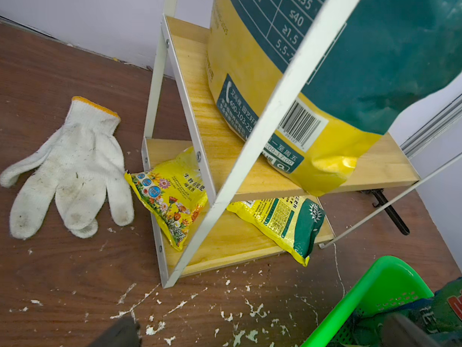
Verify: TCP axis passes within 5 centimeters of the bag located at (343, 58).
No

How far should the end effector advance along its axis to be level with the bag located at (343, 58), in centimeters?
Close to 7.2 centimeters.

